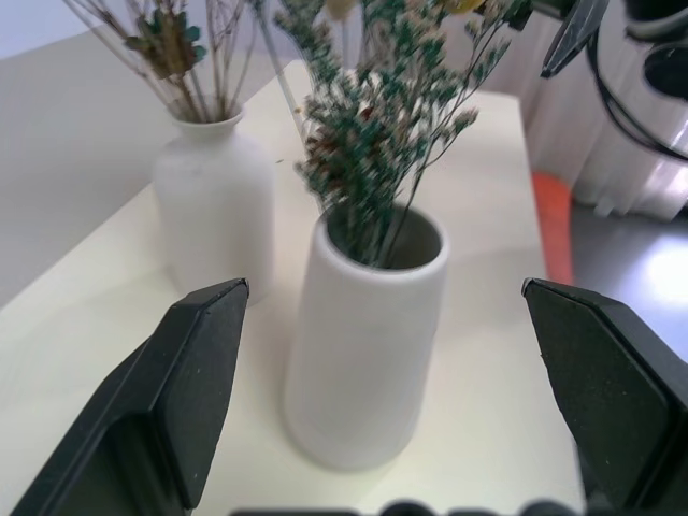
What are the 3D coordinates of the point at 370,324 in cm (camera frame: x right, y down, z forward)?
(1.1, 2.6, 17.5)

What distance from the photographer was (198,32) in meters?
0.24

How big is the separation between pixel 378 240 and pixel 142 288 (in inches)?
8.46

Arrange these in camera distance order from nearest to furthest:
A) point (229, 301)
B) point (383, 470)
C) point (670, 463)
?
point (670, 463), point (229, 301), point (383, 470)

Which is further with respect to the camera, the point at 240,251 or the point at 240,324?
the point at 240,251

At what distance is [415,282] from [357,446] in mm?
106

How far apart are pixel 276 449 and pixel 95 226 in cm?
26.6

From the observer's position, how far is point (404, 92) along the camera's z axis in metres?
0.15

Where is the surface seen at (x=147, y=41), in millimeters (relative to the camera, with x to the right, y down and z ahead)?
(-106, -119, 226)

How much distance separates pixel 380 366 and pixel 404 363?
0.55 inches

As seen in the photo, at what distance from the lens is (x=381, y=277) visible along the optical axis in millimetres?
163

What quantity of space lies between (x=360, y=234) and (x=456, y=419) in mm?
144

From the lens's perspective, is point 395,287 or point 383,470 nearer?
point 395,287

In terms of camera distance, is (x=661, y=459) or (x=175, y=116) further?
(x=175, y=116)

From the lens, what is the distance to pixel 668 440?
0.197 ft

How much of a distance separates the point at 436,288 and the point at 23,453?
0.24 meters

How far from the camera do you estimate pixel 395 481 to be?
0.23 m

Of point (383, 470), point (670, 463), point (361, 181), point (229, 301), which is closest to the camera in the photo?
point (670, 463)

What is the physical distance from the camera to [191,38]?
240mm

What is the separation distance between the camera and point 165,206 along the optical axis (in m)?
0.27

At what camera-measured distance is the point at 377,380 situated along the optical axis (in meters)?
0.20

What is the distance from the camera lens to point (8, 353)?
27.3 cm

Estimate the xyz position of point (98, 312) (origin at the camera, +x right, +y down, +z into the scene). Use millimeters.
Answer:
(-178, 38, 304)
